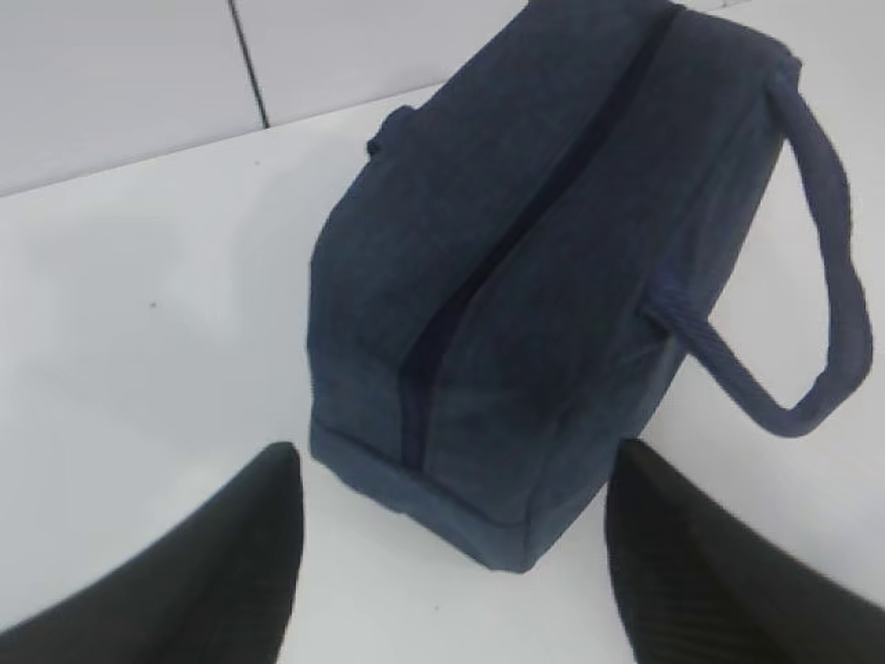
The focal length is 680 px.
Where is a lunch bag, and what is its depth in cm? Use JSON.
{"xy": [553, 264], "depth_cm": 18.4}
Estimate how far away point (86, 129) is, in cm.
37.5
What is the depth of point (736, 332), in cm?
37.8
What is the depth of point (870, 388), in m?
0.365
